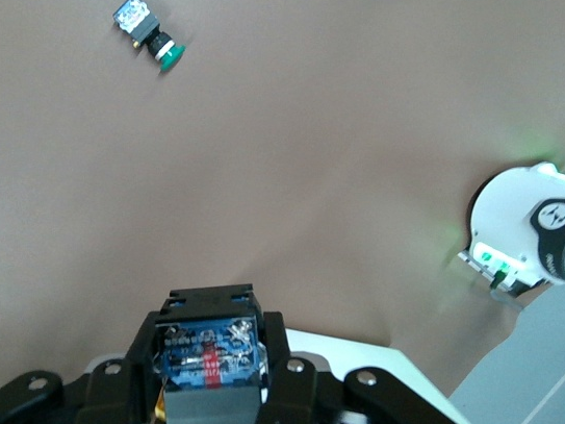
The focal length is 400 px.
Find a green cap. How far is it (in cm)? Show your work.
Location: (170, 58)
Opposite edges: (160, 68), (183, 45)
Size in pixels = √((183 - 160)² + (68 - 45)²) = 33 px
Actual size ≈ 3.8 cm
Depth = focal length · actual size / size in pixels = 400 · 3.8 / 33 = 46.1 cm
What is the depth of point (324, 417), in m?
0.105
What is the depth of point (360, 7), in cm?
51.0
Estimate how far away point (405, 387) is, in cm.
10.5
